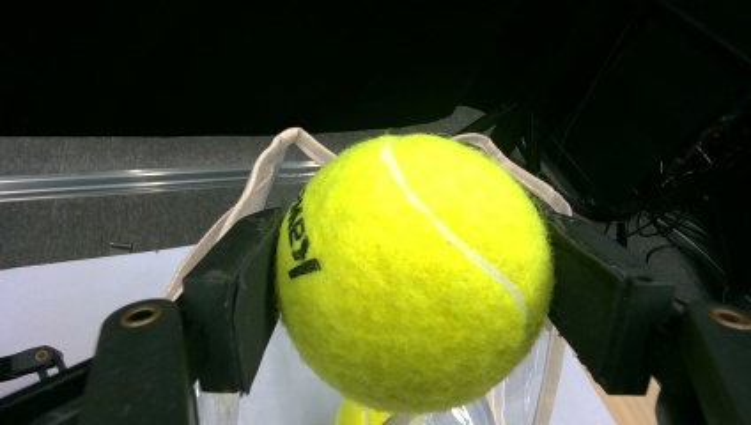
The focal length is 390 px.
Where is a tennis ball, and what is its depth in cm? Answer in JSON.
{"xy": [415, 261], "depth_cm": 6.9}
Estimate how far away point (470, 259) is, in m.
0.07
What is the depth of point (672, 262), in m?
1.44
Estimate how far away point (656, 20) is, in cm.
102.2
